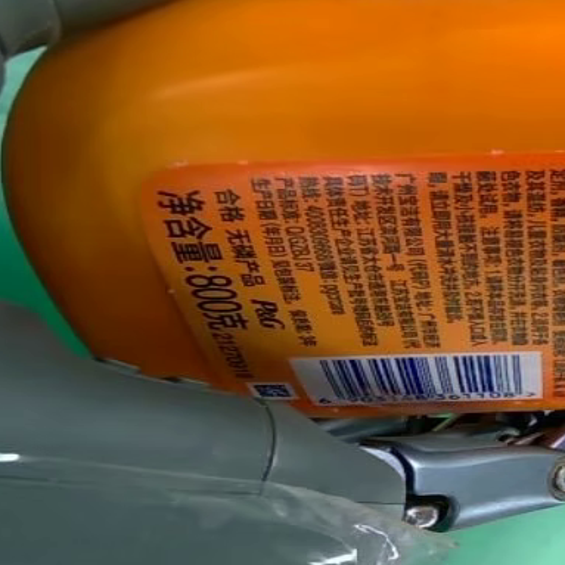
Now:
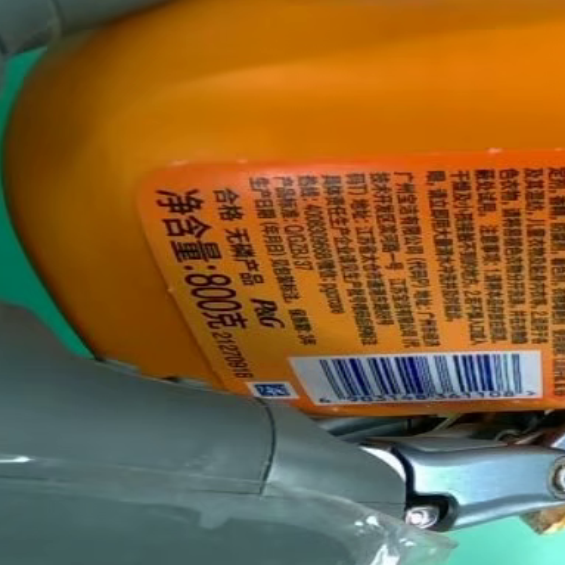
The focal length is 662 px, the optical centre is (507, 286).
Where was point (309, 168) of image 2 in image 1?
moved
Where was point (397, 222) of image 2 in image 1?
moved
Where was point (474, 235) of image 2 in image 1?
moved
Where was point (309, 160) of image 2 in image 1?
moved
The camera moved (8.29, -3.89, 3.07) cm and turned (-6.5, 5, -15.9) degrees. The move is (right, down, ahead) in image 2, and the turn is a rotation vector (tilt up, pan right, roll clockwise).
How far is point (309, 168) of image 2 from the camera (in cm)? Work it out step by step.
Same point in image 1: it moved, so can't triangulate
Depth by eye ~ 7.8 cm
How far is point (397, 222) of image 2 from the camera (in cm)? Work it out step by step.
Same point in image 1: it moved, so can't triangulate
Depth by eye ~ 8.2 cm
